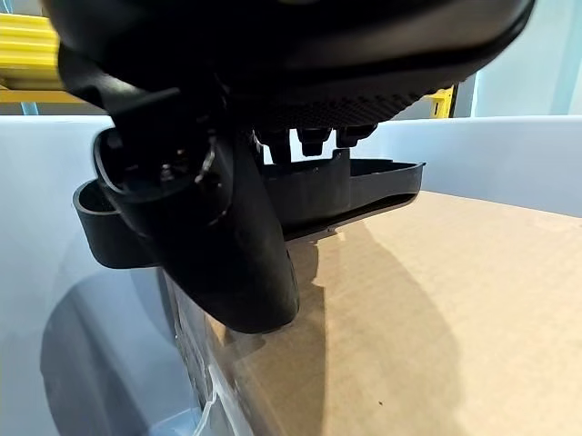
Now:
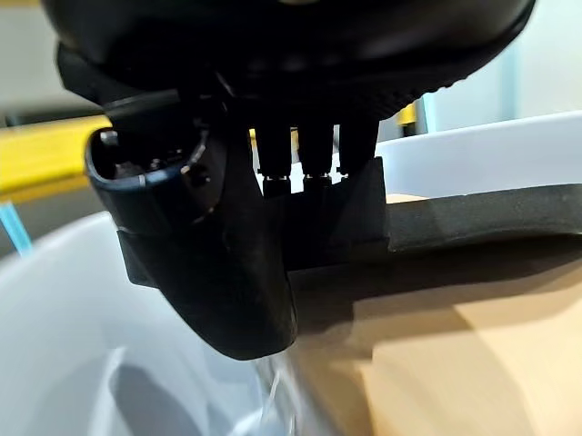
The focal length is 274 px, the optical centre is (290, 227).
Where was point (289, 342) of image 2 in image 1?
on the gripper
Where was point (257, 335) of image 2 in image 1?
on the gripper
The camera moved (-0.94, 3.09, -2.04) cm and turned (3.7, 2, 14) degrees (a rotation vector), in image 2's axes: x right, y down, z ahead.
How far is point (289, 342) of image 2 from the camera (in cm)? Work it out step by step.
Match in image 1: it moves with the camera, so can't triangulate
Depth by eye ~ 9.3 cm
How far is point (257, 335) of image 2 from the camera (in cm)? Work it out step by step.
Match in image 1: it moves with the camera, so can't triangulate
Depth by eye ~ 8.2 cm
